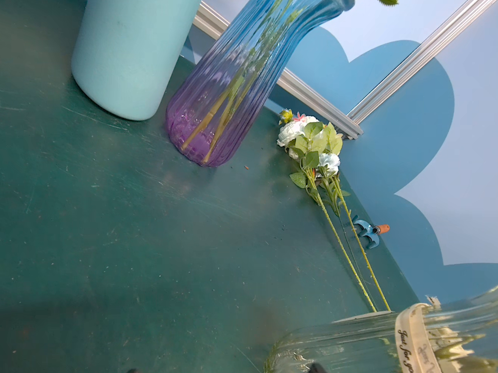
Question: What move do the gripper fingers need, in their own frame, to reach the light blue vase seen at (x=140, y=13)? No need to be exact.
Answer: 3 inches to the left; 5 inches up; 8 inches forward

